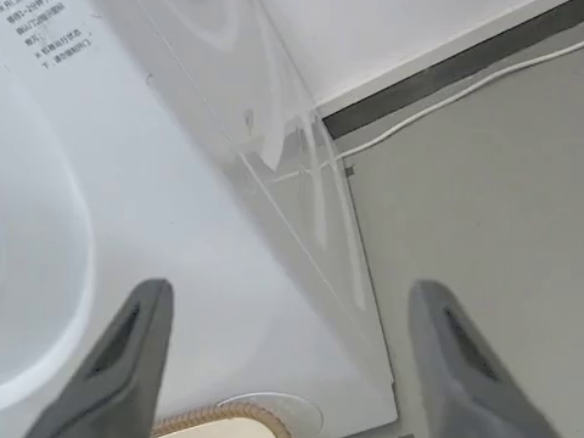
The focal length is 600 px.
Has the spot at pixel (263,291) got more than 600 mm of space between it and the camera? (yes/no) no
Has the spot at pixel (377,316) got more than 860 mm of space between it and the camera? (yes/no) no
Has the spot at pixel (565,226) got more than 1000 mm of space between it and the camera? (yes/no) no
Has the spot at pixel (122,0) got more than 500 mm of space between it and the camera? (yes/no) no
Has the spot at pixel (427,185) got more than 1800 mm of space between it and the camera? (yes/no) no
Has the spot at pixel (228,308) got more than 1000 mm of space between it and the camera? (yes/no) no
